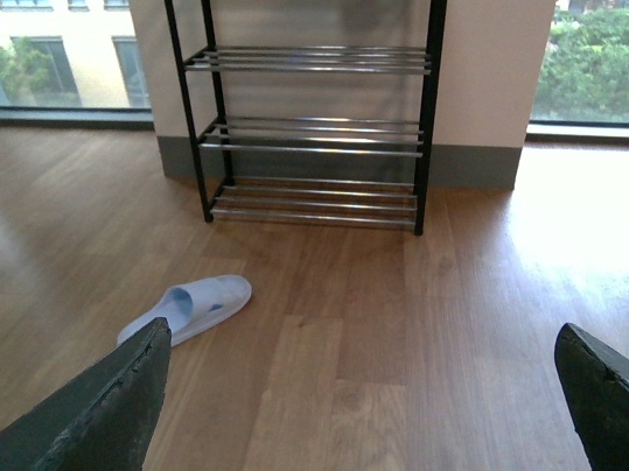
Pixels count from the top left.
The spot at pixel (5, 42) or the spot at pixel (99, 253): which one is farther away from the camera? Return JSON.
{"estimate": "spot at pixel (5, 42)"}
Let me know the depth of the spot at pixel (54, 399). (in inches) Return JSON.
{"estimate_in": 3}
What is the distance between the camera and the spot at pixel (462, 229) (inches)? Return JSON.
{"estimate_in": 42}
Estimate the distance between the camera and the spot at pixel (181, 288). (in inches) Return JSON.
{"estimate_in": 32}
